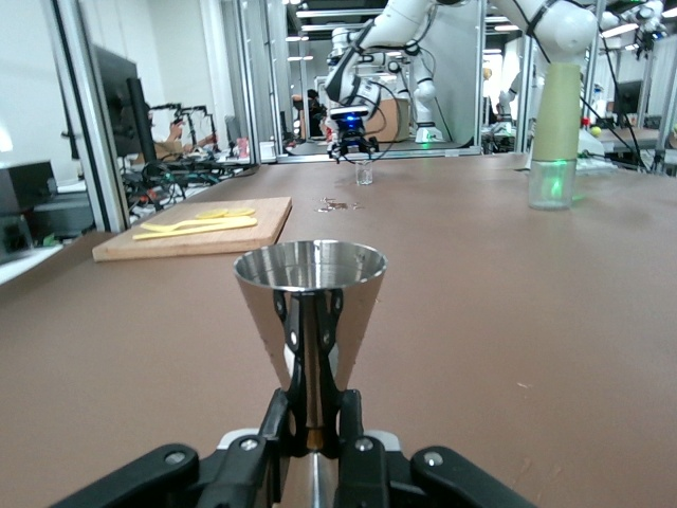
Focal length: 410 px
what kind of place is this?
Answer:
a robotics lab or workshop
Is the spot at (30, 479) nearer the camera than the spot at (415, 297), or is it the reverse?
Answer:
the spot at (30, 479)
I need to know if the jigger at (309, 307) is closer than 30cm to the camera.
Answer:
yep
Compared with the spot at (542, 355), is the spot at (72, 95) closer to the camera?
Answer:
nope
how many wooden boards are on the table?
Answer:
there's one wooden board.
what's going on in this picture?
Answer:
a black gripper is holding a shiny metal double-ended cup over a brown table, with a wooden board, yellow utensils and white robot arms further back.
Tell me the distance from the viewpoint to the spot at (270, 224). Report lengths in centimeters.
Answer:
roughly 62.0cm
